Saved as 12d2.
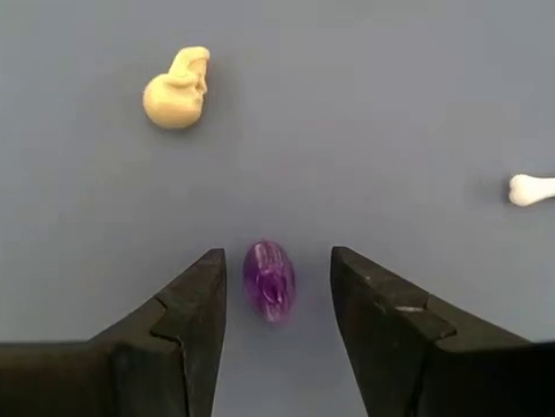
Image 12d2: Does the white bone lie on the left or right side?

right

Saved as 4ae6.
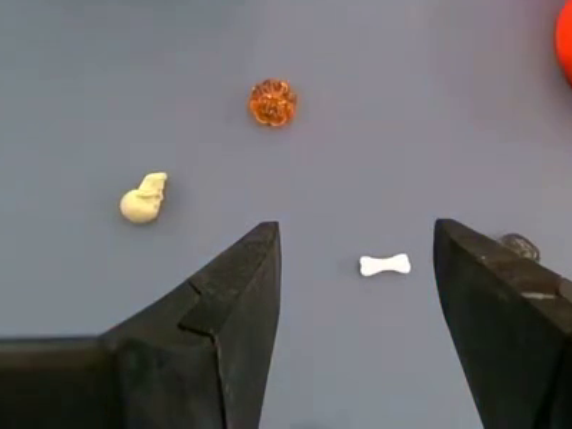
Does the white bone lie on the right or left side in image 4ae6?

right

